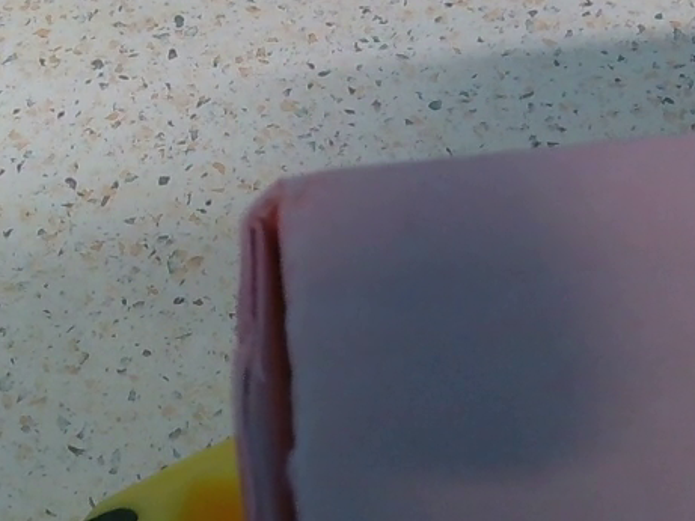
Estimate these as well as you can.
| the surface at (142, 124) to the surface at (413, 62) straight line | 76 mm |
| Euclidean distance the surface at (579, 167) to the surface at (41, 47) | 178 mm |
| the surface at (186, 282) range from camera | 143 mm |
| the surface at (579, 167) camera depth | 38 mm |
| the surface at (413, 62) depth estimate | 159 mm |
